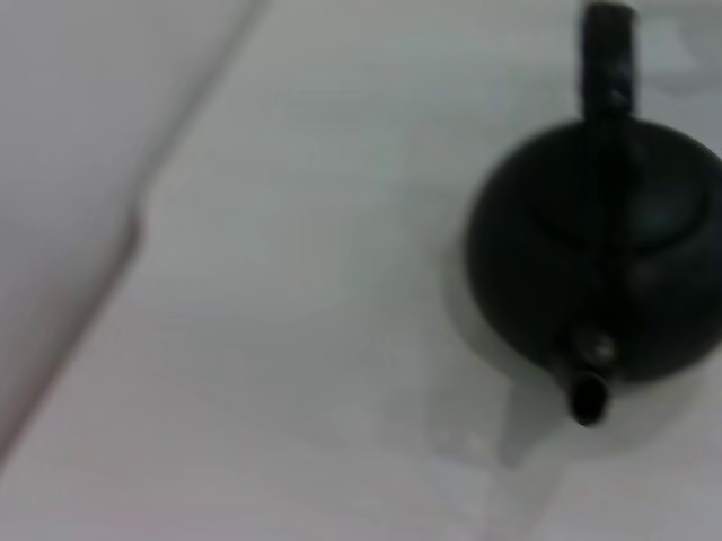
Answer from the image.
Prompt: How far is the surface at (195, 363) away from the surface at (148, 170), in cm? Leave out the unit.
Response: 18.1

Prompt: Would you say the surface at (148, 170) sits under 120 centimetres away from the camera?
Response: Yes.

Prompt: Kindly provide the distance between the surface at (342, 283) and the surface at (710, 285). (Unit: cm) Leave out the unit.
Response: 19.9

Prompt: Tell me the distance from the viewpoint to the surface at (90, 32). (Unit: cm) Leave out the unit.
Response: 43.2

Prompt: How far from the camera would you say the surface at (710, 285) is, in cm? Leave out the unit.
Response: 28.6

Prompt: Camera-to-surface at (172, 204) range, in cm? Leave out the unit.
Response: 48.3

